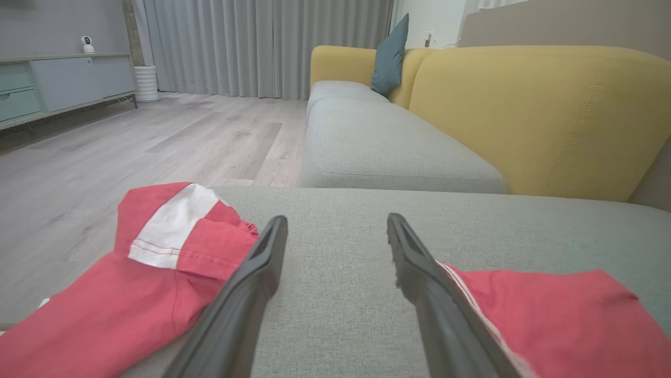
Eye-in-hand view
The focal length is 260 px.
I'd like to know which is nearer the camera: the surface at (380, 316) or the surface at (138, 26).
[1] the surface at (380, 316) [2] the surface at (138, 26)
[1]
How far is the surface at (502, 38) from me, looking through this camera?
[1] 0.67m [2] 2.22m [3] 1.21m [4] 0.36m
[3]
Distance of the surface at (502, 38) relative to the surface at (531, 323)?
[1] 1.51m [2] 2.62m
[1]
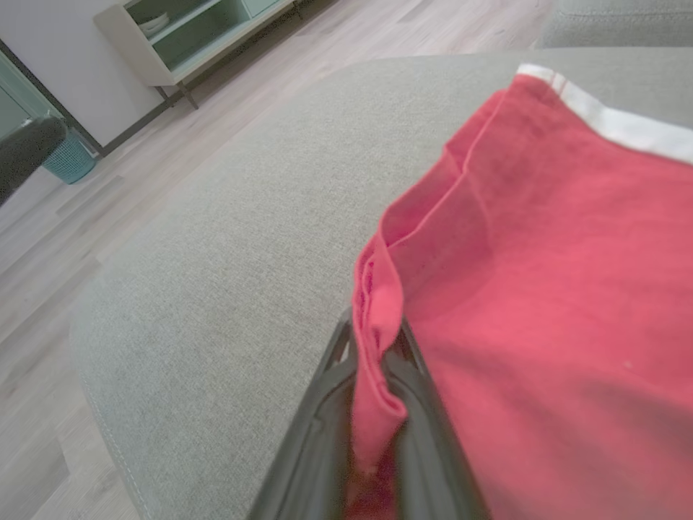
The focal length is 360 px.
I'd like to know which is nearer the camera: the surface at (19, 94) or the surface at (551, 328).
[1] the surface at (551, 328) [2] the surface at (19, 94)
[1]
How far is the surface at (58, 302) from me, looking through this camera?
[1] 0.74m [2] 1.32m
[2]
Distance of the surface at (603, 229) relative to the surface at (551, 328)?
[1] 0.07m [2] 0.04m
[1]
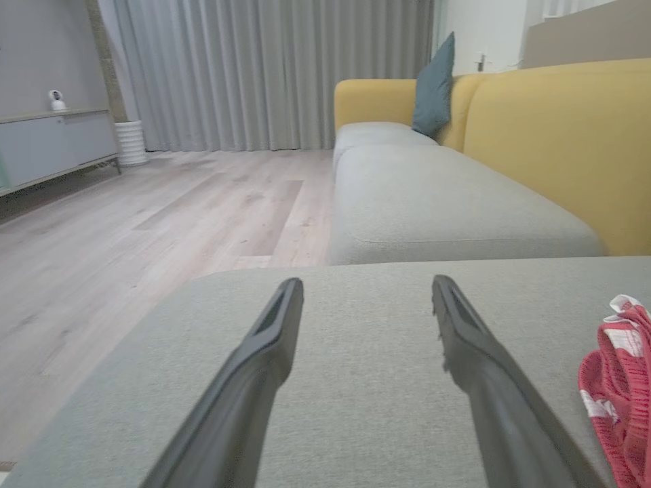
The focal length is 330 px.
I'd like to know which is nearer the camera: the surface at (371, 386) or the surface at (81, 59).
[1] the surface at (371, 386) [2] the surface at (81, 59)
[1]
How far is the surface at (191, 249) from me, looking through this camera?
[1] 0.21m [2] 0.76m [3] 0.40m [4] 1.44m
[4]
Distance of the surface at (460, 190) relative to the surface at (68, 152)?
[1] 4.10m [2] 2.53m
[2]
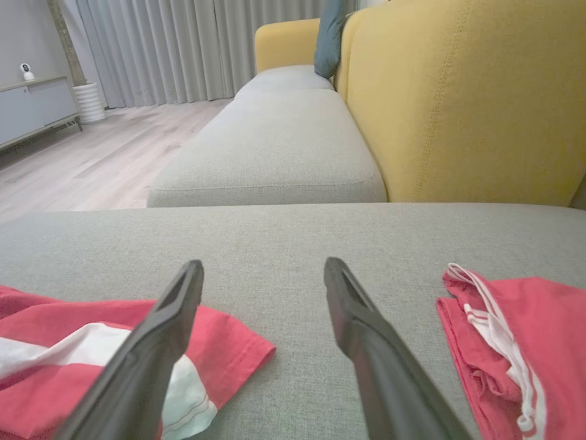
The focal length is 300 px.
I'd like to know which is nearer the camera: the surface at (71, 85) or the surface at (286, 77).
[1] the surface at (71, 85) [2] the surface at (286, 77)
[2]
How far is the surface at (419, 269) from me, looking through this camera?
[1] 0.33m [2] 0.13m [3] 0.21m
[1]
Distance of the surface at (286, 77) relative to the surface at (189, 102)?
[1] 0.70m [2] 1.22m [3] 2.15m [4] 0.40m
[3]
